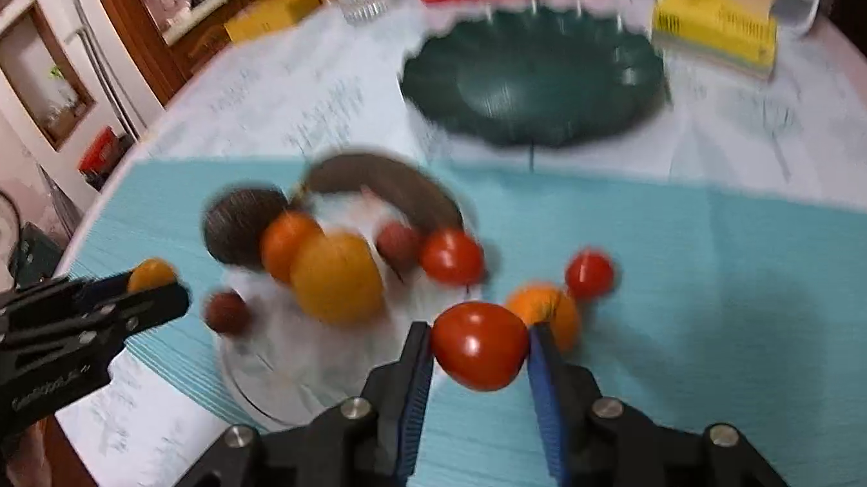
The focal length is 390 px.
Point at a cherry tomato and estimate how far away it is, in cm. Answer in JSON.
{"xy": [479, 341], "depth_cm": 10.2}
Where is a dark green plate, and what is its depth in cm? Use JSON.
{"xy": [543, 76], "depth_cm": 33.7}
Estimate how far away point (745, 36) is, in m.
0.282
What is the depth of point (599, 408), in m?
0.077
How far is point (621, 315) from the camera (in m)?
0.205
